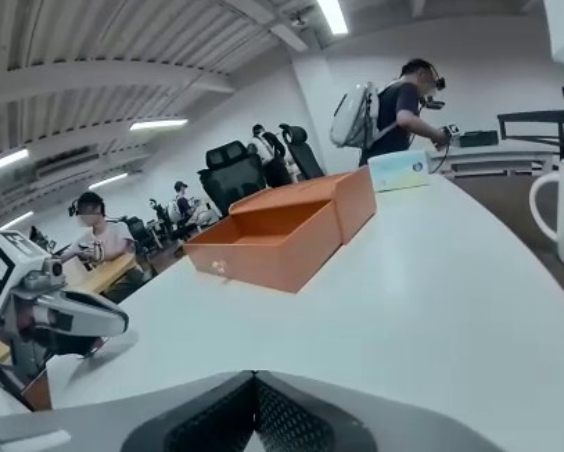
Camera-wise, the spot at (401, 212) or the spot at (390, 162), which is closer?
the spot at (401, 212)
What's the z-distance of the spot at (282, 261) from the camera? In m, please. No need to be exact.
0.22 m
What's the distance to the spot at (362, 183) from the camera position? In m, please. No need to be exact.
0.36 m
